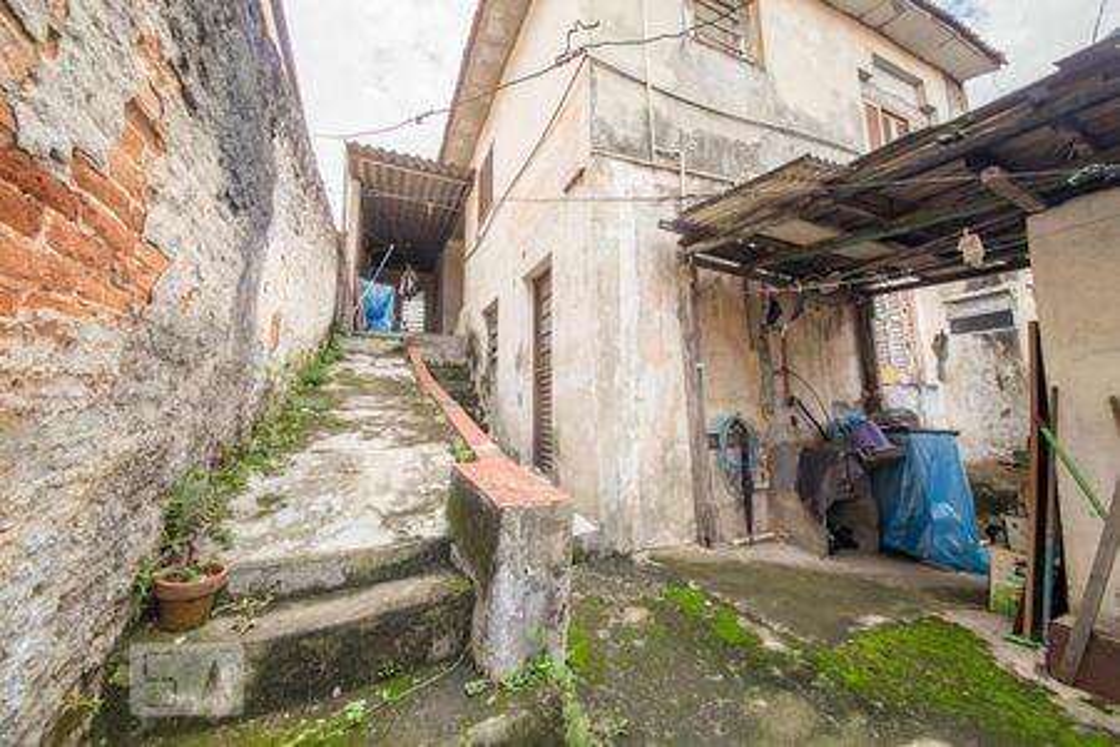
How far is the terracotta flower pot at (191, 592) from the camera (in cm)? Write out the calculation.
Edge pixels: (154, 585), (225, 585)
True size ~ 29.8 cm
Size in the image = 225 - 154 = 71 px
Focal length ~ 450 px
Depth = focal length * true size / size in the image = 450 * 29.8 / 71 = 188.9 cm
